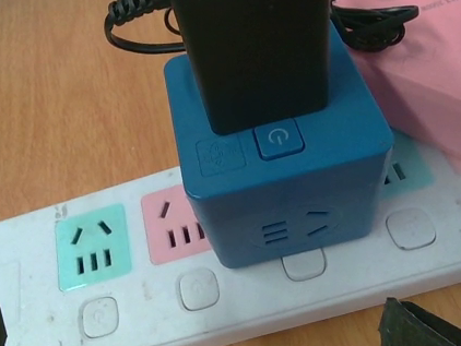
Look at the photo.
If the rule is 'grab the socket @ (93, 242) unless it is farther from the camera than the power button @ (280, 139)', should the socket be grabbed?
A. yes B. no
B. no
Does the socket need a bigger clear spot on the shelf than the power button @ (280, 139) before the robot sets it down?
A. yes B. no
A. yes
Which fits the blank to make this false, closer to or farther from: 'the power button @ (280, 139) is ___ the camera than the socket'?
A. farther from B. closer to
A. farther from
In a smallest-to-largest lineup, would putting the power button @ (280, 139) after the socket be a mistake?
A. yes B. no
A. yes
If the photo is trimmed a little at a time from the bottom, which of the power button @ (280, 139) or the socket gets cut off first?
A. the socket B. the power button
A. the socket
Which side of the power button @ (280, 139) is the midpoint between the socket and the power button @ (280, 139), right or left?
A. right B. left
B. left
